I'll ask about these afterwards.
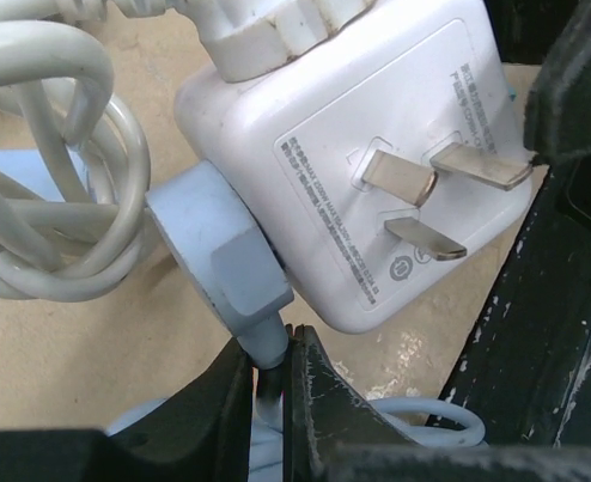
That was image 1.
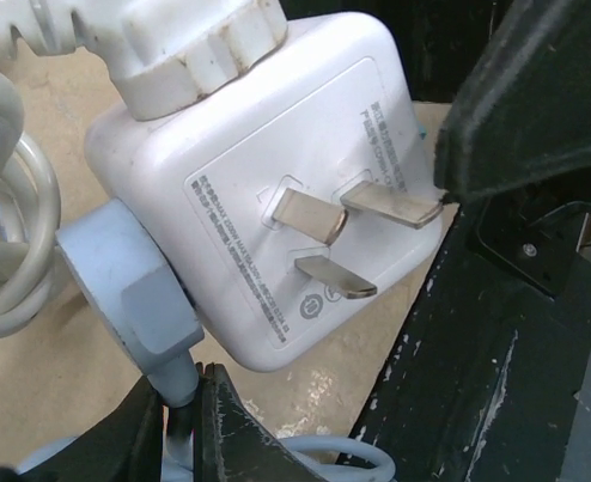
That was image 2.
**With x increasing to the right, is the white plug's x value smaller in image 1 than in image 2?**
No

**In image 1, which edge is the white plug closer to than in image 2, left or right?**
Right

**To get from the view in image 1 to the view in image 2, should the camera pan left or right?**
Right

